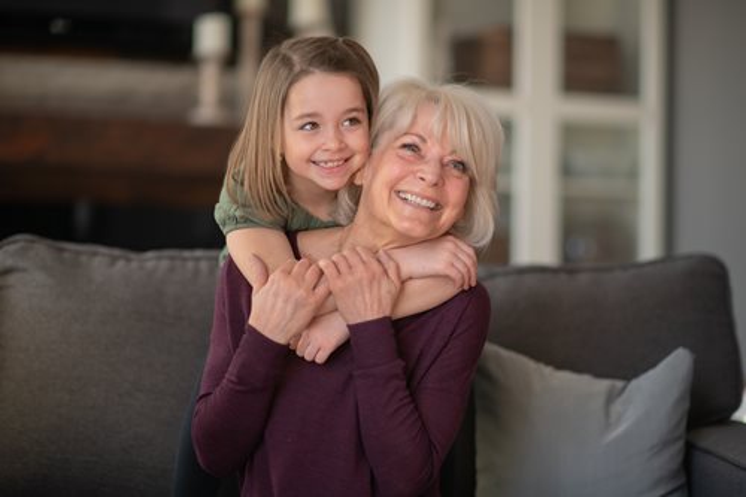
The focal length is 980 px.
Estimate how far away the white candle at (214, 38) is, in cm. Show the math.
Opposite edges: (212, 12), (212, 57)
True size ≈ 19.5 cm
Apparent size = 57 − 12 = 45 px
Distance = focal length × true size / apparent size = 980 × 19.5 / 45 = 424.7 cm
